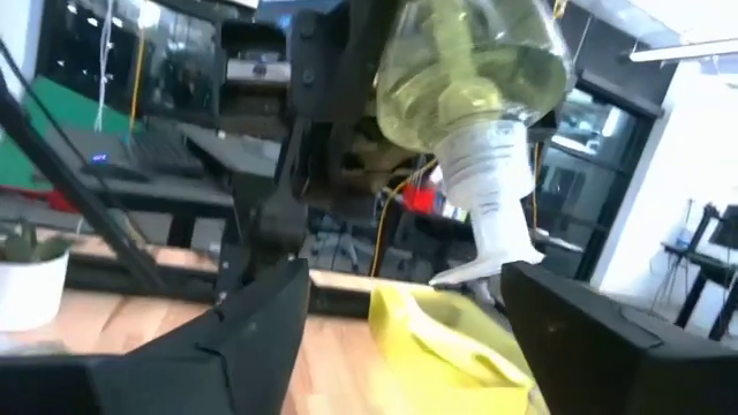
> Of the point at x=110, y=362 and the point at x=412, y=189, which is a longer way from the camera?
the point at x=412, y=189
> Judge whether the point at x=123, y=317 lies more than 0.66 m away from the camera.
no
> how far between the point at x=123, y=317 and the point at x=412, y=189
around 2.08 m
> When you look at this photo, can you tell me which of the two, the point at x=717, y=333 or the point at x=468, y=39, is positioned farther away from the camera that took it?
the point at x=717, y=333
